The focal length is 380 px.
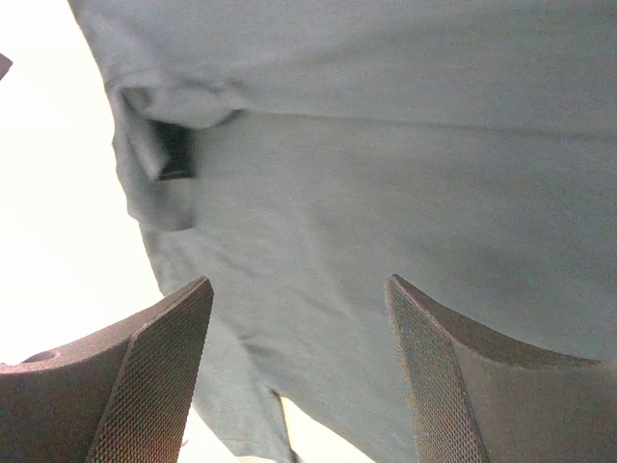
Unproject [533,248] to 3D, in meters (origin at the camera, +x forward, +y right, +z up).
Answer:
(0.156, 0.092, -0.006)

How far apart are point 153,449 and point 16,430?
1.87 inches

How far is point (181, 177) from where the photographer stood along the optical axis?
342 millimetres

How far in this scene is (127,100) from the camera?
32.6 centimetres

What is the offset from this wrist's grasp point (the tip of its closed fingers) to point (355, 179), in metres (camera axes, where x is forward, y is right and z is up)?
(0.063, 0.030, 0.049)

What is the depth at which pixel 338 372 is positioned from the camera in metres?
0.277

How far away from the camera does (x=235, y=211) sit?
308 mm

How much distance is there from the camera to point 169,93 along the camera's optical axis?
12.05 inches

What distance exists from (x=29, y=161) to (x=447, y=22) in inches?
22.15

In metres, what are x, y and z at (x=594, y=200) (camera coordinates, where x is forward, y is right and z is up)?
(0.137, 0.103, 0.012)

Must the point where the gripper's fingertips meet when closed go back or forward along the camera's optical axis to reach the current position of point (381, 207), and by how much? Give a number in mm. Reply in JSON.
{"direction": "forward", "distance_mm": 55}

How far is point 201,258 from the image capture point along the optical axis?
1.242 feet

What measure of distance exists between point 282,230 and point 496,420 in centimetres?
21.7

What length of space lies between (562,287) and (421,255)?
0.063m

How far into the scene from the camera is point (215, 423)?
50.0cm

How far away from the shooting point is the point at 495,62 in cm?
14.4

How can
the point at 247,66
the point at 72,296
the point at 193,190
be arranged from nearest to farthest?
the point at 247,66 → the point at 193,190 → the point at 72,296

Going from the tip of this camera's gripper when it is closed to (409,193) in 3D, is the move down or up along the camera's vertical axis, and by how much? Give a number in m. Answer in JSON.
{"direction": "up", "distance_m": 0.040}

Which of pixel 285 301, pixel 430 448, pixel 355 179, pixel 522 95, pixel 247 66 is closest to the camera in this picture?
pixel 430 448

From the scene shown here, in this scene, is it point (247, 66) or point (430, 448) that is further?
point (247, 66)

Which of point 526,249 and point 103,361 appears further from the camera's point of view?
point 526,249

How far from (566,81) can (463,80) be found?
0.121 feet

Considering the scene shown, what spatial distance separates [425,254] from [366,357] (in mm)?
92

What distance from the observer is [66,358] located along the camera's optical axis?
74 mm

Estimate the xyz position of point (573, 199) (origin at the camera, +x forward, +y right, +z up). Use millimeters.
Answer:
(141, 98, 13)

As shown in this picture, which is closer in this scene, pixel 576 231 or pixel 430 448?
pixel 430 448

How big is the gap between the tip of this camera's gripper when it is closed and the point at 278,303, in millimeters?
161
